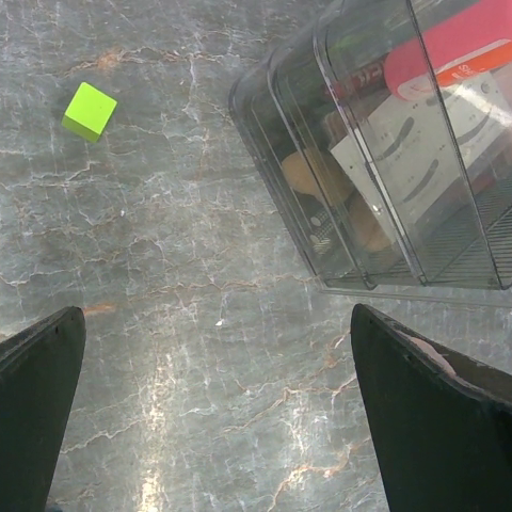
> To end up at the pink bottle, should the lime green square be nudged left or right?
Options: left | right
right
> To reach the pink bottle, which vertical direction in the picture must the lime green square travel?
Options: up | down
up
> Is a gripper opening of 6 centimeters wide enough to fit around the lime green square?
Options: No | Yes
Yes
